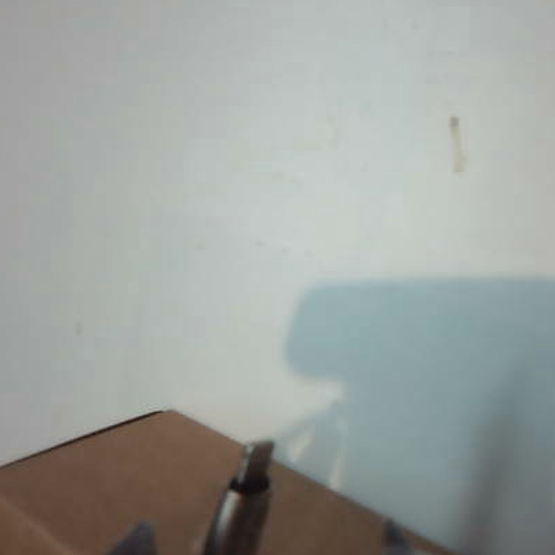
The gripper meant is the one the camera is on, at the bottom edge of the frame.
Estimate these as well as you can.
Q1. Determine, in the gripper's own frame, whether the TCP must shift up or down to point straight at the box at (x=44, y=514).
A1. Down

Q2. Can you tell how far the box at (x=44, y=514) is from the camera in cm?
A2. Around 13.2 cm

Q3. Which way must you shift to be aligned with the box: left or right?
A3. Left

